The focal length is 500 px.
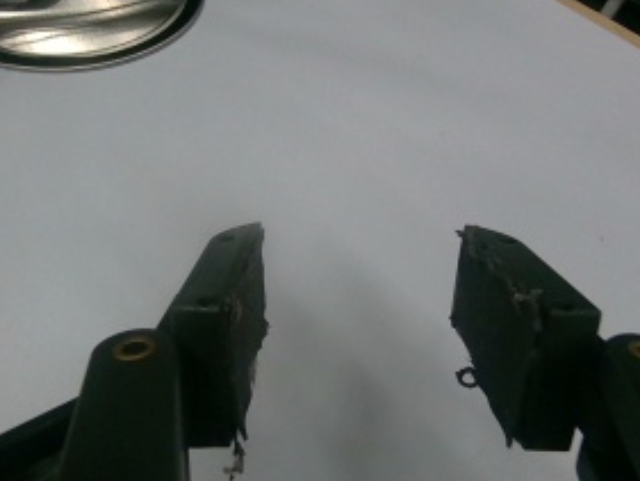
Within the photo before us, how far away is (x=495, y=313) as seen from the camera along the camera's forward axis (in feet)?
0.275

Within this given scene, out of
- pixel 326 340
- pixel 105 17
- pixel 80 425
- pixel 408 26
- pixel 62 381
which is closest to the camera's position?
pixel 80 425

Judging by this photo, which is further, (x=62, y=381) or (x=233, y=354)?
(x=62, y=381)

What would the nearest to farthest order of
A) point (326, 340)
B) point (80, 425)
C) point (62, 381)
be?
point (80, 425) → point (62, 381) → point (326, 340)

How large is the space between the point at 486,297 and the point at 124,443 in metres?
0.062

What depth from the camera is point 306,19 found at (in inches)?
11.22

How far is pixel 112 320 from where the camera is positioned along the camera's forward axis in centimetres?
17.0

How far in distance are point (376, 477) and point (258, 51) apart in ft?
0.690

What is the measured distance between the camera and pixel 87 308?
0.171 m

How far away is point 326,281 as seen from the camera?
0.634ft

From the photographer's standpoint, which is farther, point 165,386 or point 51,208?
point 51,208

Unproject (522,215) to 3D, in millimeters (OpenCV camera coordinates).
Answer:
(94, -12, 230)

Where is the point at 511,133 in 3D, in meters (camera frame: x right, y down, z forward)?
(0.100, -0.056, 0.260)

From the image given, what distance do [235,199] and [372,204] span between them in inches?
2.33

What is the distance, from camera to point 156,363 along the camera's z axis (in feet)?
0.219

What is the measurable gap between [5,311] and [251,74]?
15.6 cm

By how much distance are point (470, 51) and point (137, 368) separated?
287 millimetres

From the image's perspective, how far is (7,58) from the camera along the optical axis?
0.739 ft

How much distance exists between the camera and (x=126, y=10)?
256 millimetres

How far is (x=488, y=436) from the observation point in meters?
0.171

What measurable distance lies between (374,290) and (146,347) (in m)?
0.133

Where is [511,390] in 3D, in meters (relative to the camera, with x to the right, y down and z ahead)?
(0.030, 0.024, 0.078)

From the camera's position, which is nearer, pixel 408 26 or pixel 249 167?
pixel 249 167
